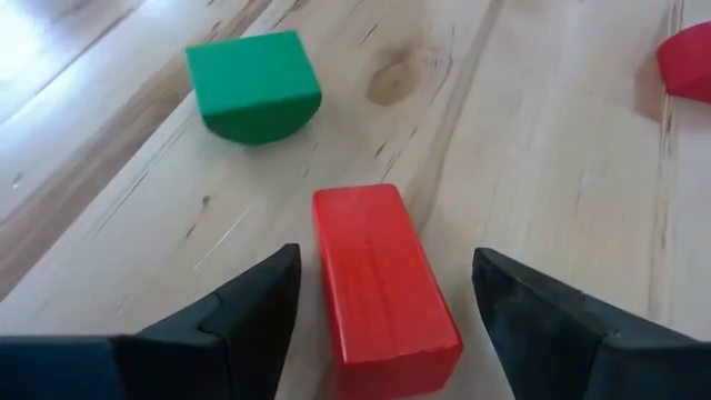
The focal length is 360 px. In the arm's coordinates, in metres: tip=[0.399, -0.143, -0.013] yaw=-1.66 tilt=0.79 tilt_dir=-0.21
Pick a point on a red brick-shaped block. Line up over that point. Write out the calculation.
Red brick-shaped block: at (382, 282)
Spot straight below the gripper: (391, 266)
Offset right in the image ~ -0.006 m
Offset up in the image ~ -0.010 m
Image right, in the arm's axes = (cos(yaw), sin(yaw)) = (cos(-1.66), sin(-1.66)) = (-0.089, -0.996)
Image up, in the arm's axes = (-sin(yaw), cos(yaw)) = (0.996, -0.089)
Move = offset right * image right + offset up * image up = -0.006 * (-0.089, -0.996) + (-0.010) * (0.996, -0.089) = (-0.009, 0.007) m
New position = tip + move = (0.399, -0.143) + (-0.009, 0.007) = (0.390, -0.136) m
Length of the move = sqrt((-0.009)**2 + 0.007**2) = 0.011 m
Already lined up (within 0.02 m)? 0.011 < 0.02, so yes
